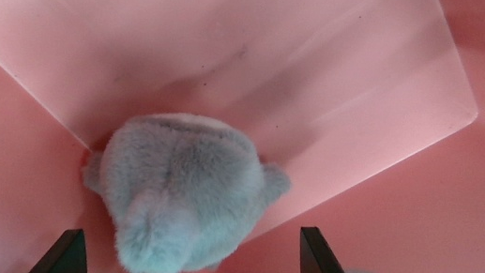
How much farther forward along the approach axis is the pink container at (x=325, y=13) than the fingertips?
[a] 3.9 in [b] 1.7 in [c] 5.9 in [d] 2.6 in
[b]
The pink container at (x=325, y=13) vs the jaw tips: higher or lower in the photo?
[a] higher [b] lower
[a]
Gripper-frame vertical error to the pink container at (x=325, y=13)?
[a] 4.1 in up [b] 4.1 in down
[a]
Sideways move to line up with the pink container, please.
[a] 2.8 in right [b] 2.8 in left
[a]
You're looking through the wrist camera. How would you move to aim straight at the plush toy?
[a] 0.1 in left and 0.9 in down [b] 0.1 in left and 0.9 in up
[b]
